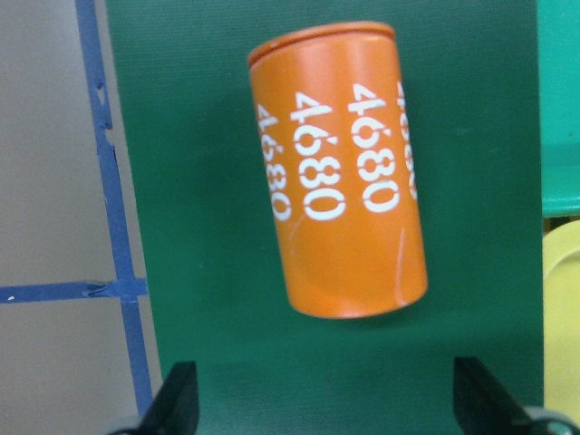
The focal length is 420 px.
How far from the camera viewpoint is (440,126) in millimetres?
150

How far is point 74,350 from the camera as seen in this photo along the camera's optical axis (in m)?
0.244

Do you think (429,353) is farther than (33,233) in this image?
No

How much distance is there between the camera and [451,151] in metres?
0.152

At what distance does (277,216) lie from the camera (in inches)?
5.25

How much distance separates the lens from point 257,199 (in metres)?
0.156

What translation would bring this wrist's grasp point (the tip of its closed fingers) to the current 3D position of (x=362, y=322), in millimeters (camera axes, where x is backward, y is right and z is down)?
(-2, 15, -17)

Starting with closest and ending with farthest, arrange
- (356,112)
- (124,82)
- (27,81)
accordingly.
(356,112)
(124,82)
(27,81)

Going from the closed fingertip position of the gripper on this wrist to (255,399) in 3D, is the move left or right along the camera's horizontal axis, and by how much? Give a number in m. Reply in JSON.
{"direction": "left", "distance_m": 0.026}

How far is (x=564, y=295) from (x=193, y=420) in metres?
0.203

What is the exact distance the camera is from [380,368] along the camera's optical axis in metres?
0.164

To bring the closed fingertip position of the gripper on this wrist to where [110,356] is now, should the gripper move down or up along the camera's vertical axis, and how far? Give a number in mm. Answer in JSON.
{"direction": "down", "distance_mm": 23}

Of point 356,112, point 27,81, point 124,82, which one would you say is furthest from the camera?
point 27,81

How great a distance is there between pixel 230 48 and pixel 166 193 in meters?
0.057

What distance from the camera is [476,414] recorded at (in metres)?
0.127

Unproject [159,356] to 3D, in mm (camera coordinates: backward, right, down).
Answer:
(-165, -52, 55)

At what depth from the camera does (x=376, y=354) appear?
16.4 cm

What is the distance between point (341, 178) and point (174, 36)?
0.267 feet

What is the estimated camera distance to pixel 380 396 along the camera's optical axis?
6.54 inches

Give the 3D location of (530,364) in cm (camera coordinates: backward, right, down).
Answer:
(-16.2, 9.2, 5.7)

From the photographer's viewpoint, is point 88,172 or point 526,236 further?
point 88,172

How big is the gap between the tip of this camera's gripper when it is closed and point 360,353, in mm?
16

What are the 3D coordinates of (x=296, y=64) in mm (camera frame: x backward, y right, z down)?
(-117, 1, -42)

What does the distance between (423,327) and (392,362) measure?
0.060 ft

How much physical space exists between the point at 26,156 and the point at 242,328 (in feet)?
0.524

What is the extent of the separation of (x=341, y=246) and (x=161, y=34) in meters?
0.098

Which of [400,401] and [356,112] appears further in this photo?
[400,401]
